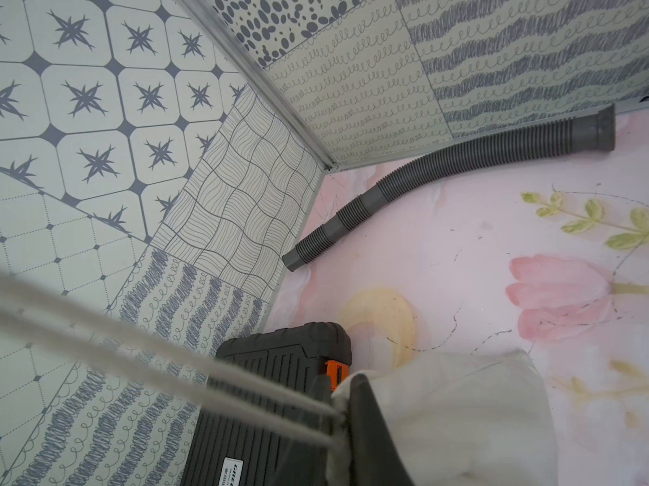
**Taking depth into account, what's the distance between point (424, 89) and point (153, 222)?**
Best guess: 537 millimetres.

**How far does the camera sit from point (414, 106)?**
Roughly 540 millimetres from the viewpoint.

**Tell me how far into the scene point (180, 177) sits, measured from the camera.**
I'd estimate 514 millimetres.

